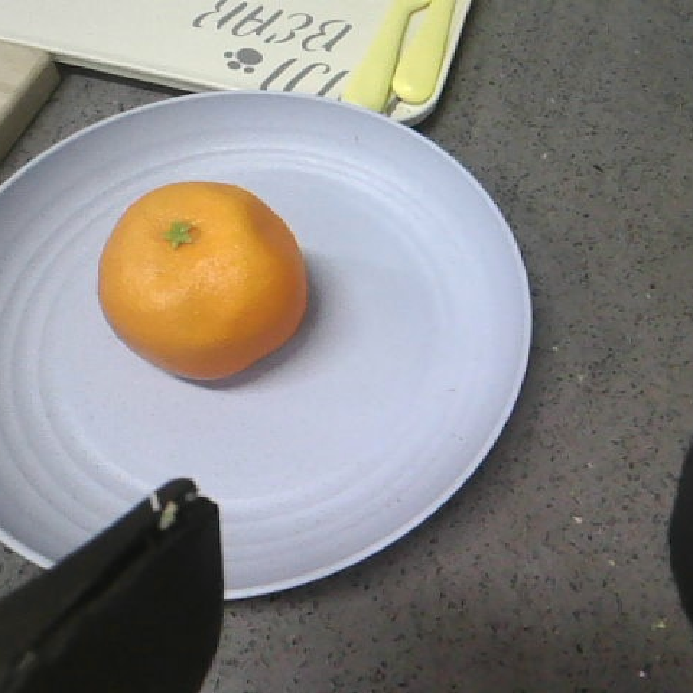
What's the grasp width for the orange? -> 0.072 meters
